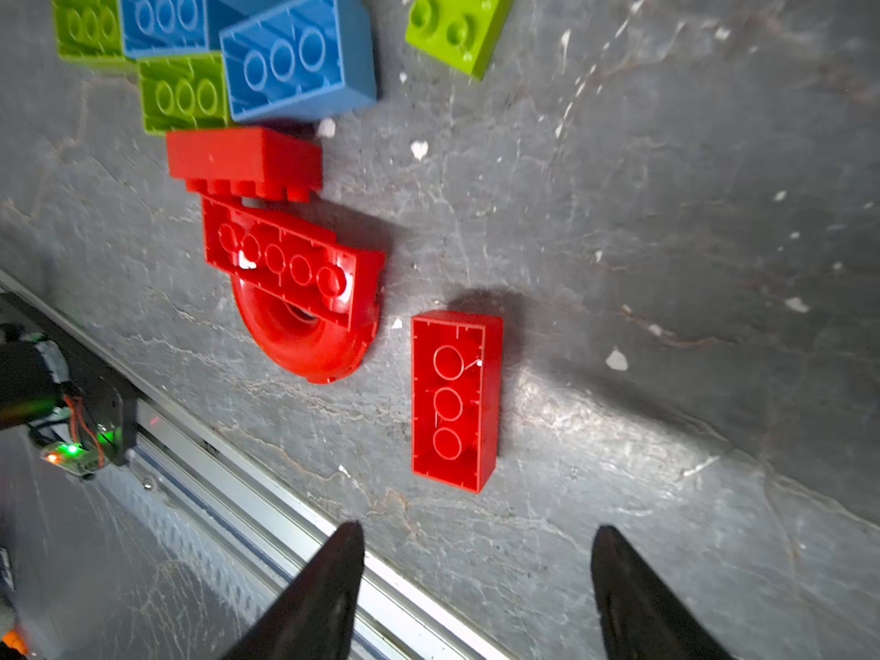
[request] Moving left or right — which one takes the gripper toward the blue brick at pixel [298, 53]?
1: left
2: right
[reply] 1
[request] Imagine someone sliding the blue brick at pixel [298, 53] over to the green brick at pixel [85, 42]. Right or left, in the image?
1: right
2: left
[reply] 2
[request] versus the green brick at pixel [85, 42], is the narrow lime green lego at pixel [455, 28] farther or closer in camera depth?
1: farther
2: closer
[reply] 2
